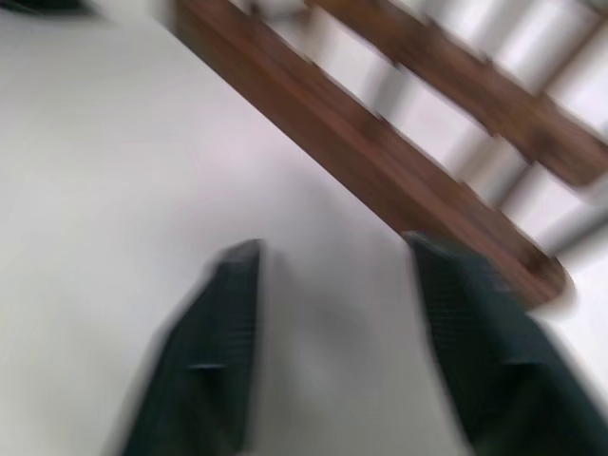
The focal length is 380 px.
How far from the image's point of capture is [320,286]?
0.112 metres

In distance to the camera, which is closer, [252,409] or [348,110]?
[252,409]

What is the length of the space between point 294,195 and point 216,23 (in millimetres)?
86

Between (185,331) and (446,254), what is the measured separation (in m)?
0.054

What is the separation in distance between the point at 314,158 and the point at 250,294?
85mm

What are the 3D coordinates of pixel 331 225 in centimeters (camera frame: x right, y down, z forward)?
(1.1, -0.1, 13.1)

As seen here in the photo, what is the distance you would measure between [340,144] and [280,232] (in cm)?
4.2

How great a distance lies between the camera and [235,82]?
0.163 metres

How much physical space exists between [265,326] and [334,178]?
0.230 feet

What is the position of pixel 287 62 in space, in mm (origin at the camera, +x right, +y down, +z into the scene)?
(-5, -68, 153)

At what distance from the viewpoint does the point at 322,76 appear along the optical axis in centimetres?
15.1

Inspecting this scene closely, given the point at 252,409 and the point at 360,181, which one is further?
the point at 360,181

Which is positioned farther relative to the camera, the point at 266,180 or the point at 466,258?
the point at 266,180

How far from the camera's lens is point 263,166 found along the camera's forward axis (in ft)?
0.464

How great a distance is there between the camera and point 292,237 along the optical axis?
0.404 ft

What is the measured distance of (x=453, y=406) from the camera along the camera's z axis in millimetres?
71

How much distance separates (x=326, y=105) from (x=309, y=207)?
1.59 inches

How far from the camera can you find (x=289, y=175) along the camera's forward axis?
5.57 inches

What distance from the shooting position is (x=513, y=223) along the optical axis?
4.84 inches

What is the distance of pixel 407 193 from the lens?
0.129m

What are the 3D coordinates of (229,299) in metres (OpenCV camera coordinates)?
(-0.013, 0.014, 0.072)
